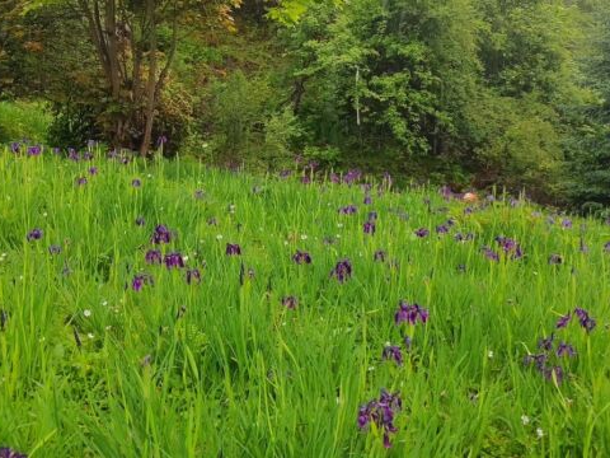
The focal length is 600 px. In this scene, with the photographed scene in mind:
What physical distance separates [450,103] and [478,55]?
3.63 metres

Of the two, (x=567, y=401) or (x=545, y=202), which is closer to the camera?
(x=567, y=401)

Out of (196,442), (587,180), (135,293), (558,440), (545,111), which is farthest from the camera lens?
(545,111)

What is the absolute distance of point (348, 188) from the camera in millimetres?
5923

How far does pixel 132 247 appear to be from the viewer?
314cm

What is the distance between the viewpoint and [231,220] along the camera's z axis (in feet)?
12.9

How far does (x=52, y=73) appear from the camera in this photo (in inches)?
399

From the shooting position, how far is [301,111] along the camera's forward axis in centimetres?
2000

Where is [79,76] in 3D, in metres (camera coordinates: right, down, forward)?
(-3.25, -2.19, 8.43)

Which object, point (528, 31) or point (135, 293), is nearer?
point (135, 293)

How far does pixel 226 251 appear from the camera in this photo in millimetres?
2835

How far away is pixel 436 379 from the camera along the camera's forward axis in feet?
6.09

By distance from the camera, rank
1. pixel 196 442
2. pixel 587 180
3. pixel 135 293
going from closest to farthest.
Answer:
pixel 196 442 → pixel 135 293 → pixel 587 180

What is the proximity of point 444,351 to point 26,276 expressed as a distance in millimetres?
1566

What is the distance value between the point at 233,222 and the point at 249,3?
22070 mm

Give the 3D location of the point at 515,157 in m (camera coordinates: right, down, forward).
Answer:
(6.40, -2.19, 18.67)

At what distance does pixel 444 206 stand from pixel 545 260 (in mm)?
2175

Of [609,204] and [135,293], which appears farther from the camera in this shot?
[609,204]

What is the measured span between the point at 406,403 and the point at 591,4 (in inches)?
1366

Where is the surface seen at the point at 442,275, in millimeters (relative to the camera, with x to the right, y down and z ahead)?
(646, 218, 2858)

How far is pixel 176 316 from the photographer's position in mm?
2140

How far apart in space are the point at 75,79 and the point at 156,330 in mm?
7641

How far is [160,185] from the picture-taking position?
417 cm
